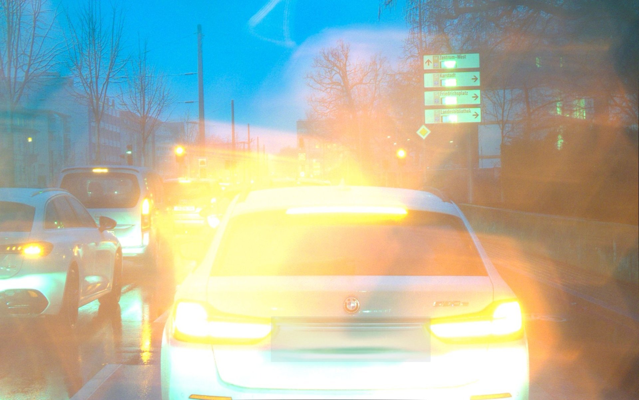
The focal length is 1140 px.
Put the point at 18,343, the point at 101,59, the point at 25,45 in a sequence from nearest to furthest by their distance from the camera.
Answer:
the point at 18,343 → the point at 25,45 → the point at 101,59

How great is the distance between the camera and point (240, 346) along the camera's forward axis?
501 centimetres

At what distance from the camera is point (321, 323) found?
500 cm

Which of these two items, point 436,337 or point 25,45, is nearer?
point 436,337

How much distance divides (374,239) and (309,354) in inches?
22.7

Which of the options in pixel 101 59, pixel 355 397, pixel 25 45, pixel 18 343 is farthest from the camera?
pixel 101 59

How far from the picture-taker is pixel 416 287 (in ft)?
16.4

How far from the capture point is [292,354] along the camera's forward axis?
16.3 feet

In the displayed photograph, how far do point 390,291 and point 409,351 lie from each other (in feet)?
0.89

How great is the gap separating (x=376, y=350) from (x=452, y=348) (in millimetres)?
337

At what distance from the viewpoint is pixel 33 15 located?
77.9 feet

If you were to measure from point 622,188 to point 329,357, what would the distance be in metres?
16.1

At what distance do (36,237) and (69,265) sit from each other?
471 millimetres

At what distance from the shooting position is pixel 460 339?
5.02m

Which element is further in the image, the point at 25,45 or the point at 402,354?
the point at 25,45

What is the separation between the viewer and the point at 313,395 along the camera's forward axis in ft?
16.3

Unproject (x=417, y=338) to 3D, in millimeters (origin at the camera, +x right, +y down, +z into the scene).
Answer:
(441, 625, 5041)

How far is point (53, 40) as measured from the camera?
2478 centimetres

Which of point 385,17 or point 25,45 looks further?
point 385,17

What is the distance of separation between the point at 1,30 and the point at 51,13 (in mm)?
1117

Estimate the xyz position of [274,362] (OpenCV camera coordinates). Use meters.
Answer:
(-0.19, 0.73, 5.02)

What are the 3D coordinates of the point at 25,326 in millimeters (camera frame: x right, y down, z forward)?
(-2693, 1197, 10512)

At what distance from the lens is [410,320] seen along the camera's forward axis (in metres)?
4.98
